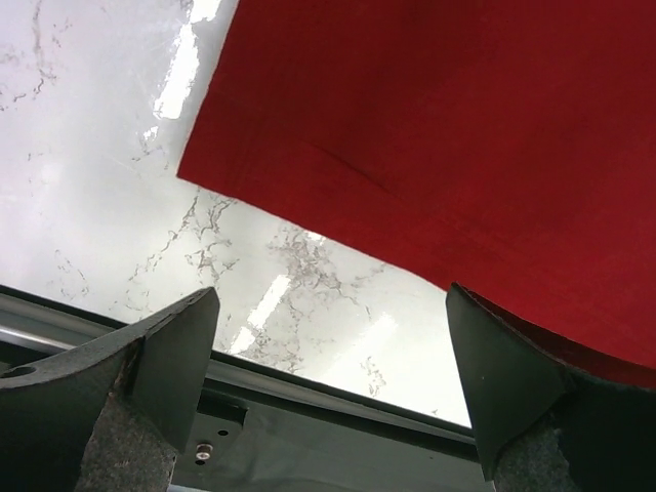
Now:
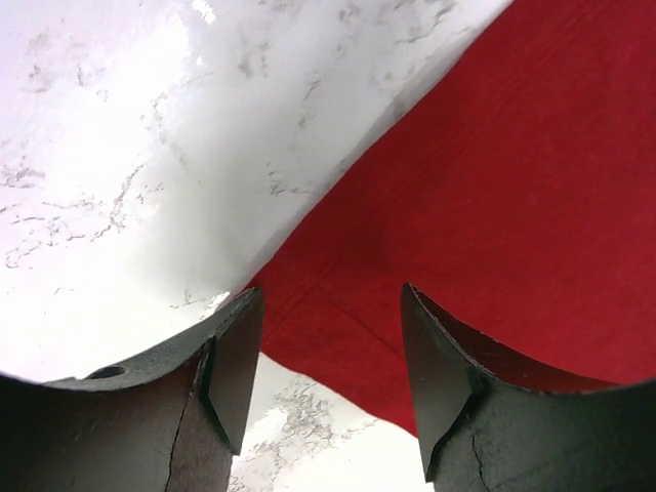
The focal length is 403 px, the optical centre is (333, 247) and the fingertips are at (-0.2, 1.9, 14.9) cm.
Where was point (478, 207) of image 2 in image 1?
out of view
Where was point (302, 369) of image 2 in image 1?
[284, 213]
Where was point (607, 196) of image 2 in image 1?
out of view
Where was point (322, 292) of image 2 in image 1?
[276, 123]
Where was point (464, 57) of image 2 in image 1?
out of view
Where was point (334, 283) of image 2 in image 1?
[284, 109]
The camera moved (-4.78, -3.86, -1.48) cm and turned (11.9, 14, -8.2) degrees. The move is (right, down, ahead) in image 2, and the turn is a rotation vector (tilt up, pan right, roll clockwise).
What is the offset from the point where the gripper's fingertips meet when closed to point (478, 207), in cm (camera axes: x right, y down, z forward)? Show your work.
Match in image 1: out of view, so can't triangulate
Estimated depth ≈ 15.7 cm
Right of the camera = (x - centre x) * depth / focal length = (478 - 333) * 15.7 / 403 = 5.6 cm
Down from the camera = (y - centre y) * depth / focal length = (207 - 247) * 15.7 / 403 = -1.6 cm
From the fingertips = (right, down, depth) - fingertips = (5.6, -1.6, 15.7) - (-0.2, 1.9, 14.9) = (5.8, -3.5, 0.8) cm
Between the fingers? no
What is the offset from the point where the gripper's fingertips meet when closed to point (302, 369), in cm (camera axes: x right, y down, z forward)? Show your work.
Match in image 1: (284, 213)
Lens distortion: small
Without the rotation = (284, 213) rotated by (-11.9, -14, 8.2) degrees = (178, 283)
Parallax in x = 178 - 302 = -124 px
Pixels from centre = 178 - 333 = -155 px
Depth = (focal length * move right - pixels from centre * move ahead) / parallax = (403 * (-4.78) - (-155) * (-1.48)) / (-124) = (-1926.34 - 229.4) / (-124) = -2155.74 / (-124) = 17.4 cm
Right of the camera = (x - centre x) * depth / focal length = (302 - 333) * 17.4 / 403 = -1.3 cm
Down from the camera = (y - centre y) * depth / focal length = (369 - 247) * 17.4 / 403 = 5.3 cm
From the fingertips = (right, down, depth) - fingertips = (-1.3, 5.3, 17.4) - (-0.2, 1.9, 14.9) = (-1.1, 3.4, 2.5) cm
Between the fingers? no
